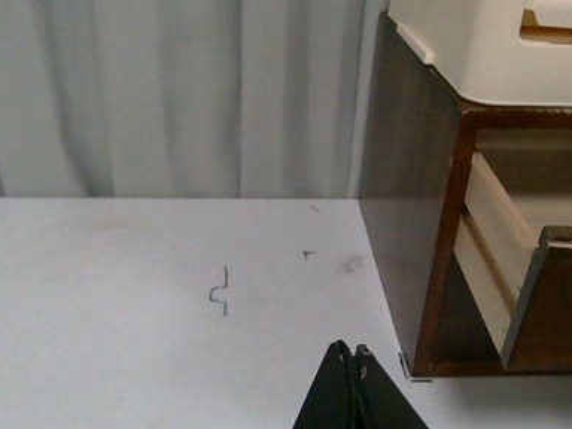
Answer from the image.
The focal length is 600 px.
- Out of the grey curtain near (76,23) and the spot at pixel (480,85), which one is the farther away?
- The more distant is the grey curtain near (76,23).
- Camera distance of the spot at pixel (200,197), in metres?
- The depth is 0.667 m.
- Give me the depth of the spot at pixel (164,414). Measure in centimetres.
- Estimated at 40.5 cm.
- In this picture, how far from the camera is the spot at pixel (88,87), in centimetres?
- That's 59.5 cm.
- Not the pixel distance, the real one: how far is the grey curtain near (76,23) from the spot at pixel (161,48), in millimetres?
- Best guess: 82 mm.
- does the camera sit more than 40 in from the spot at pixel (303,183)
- nope
